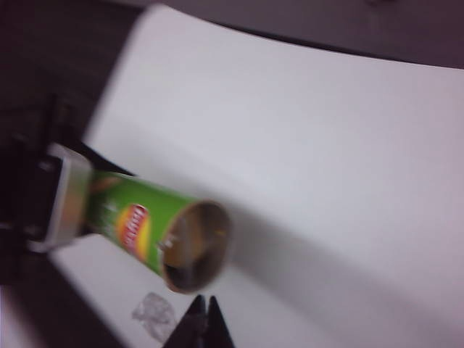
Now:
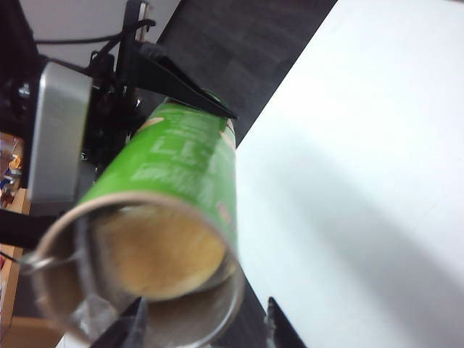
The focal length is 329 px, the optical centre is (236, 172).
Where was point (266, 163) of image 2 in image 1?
hidden
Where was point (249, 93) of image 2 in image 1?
hidden
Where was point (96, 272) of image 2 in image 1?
moved
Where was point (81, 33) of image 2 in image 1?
out of view
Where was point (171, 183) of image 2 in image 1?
moved
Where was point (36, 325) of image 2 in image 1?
out of view
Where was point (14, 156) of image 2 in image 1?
out of view
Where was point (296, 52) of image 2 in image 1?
hidden
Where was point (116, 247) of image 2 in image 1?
moved
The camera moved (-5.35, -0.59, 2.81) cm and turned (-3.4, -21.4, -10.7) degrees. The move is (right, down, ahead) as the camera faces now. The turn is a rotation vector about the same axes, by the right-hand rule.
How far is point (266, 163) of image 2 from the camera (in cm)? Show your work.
In image 1: hidden, so can't triangulate
Depth by eye ≈ 53.9 cm
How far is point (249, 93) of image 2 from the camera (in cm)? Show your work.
In image 1: hidden, so can't triangulate
Depth by eye ≈ 189.2 cm
